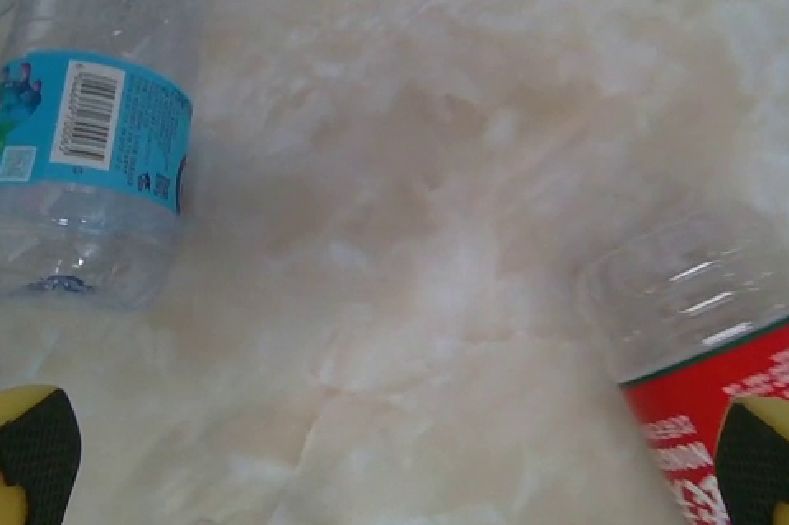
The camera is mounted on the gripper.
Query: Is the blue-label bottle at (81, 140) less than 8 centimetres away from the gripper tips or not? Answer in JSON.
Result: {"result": false}
